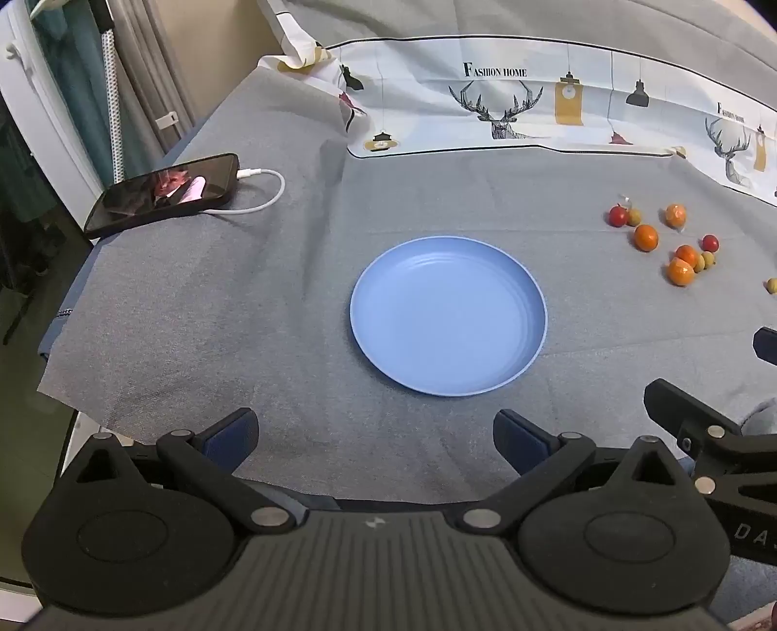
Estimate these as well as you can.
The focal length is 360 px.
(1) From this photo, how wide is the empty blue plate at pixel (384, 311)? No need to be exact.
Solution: 20 cm
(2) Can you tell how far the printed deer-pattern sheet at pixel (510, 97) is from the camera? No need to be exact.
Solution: 57 cm
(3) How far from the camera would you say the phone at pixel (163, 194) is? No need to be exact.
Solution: 27 cm
